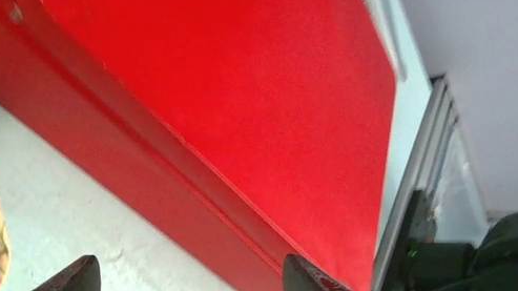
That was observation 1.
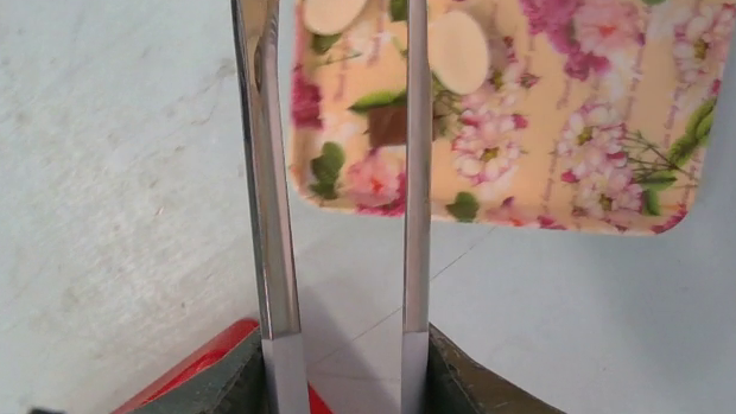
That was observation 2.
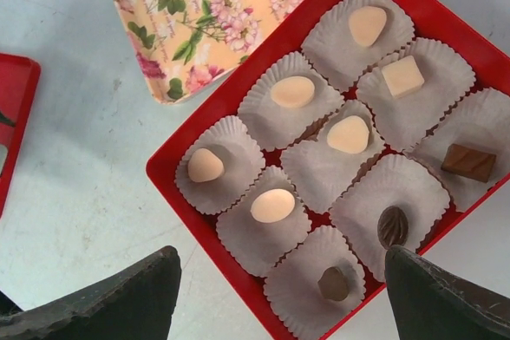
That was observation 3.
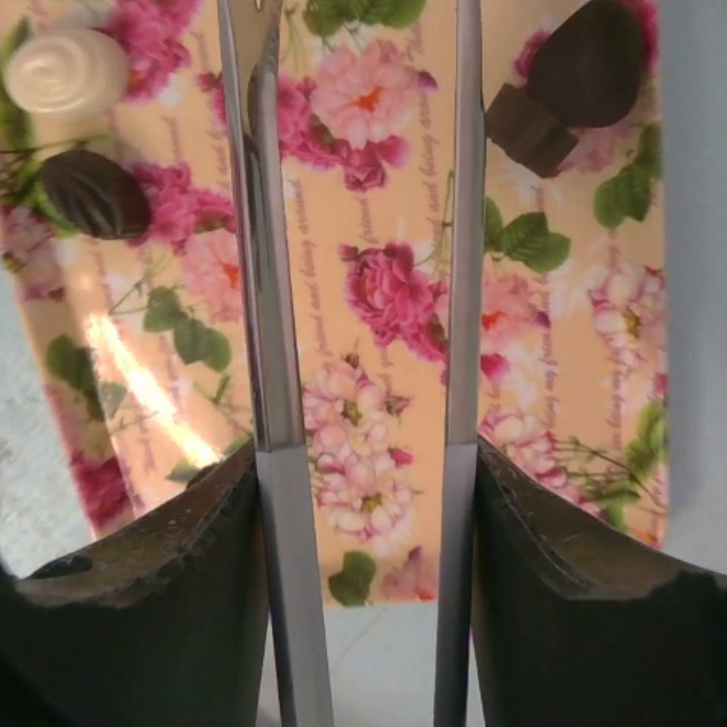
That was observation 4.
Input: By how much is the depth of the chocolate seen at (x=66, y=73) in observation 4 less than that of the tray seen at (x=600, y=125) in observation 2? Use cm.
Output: 7.2
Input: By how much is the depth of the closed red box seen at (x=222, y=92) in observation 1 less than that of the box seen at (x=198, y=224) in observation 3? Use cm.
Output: 12.6
